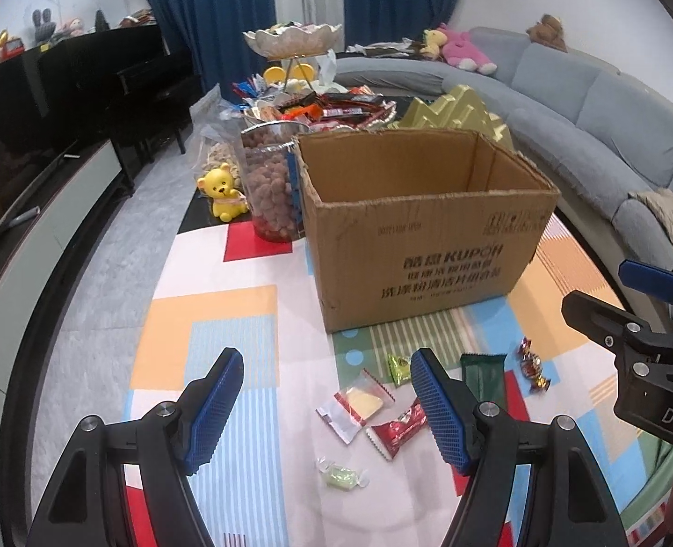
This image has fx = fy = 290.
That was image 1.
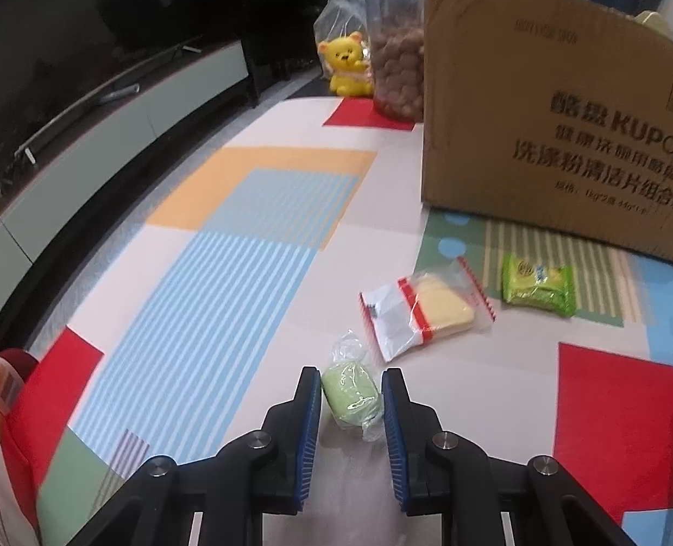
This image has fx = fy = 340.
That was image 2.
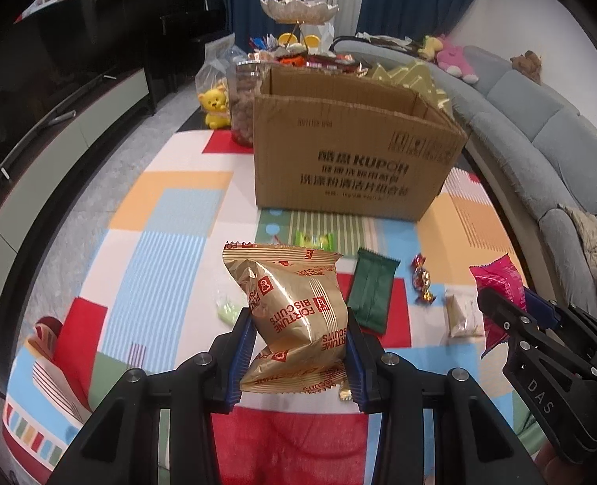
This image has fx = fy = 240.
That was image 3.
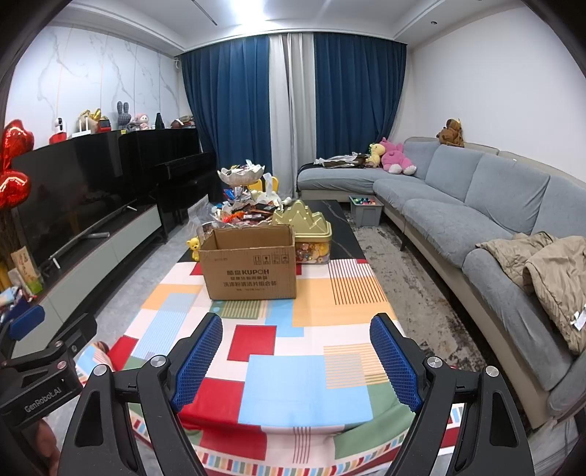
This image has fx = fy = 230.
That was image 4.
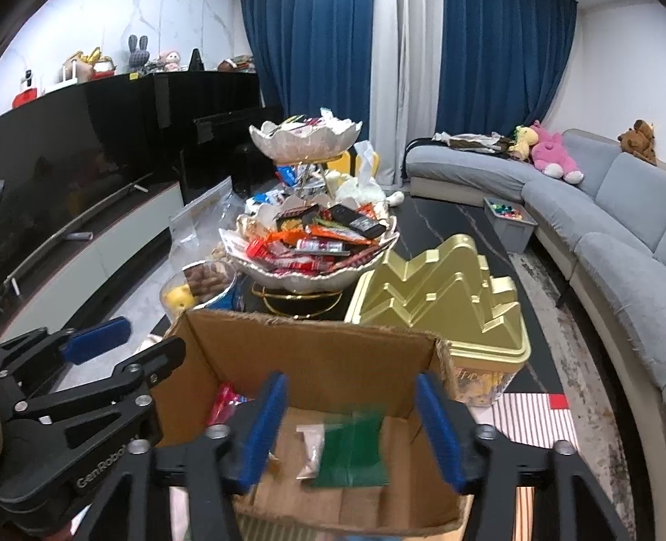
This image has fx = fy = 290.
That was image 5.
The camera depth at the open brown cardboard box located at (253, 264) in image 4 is 52.1 centimeters.
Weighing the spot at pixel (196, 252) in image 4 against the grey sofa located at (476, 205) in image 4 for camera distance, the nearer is the spot at pixel (196, 252) in image 4.
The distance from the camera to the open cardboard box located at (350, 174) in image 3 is 25.9 centimeters.
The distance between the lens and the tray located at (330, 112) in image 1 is 42.5 centimeters.
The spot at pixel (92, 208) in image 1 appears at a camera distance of 97.8 centimeters.
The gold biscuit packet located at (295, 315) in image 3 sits 8.8 centimeters from the camera.
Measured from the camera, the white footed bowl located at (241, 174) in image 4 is 81.1 centimeters away.
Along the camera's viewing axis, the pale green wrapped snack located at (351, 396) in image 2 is 11.3 centimeters out.
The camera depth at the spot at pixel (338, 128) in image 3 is 21.4 centimeters.
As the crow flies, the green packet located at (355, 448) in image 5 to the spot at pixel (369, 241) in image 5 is 28.1 centimeters.
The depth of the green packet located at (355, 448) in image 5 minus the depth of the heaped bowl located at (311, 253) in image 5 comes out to -14.6 centimeters.
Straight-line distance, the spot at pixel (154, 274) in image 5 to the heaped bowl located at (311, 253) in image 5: 136.1 centimeters.
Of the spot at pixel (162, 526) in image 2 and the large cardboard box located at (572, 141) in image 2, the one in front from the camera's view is the spot at pixel (162, 526) in image 2.
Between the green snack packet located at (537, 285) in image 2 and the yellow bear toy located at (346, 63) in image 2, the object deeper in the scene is the yellow bear toy.
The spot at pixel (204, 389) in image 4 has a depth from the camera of 34.5 centimeters.
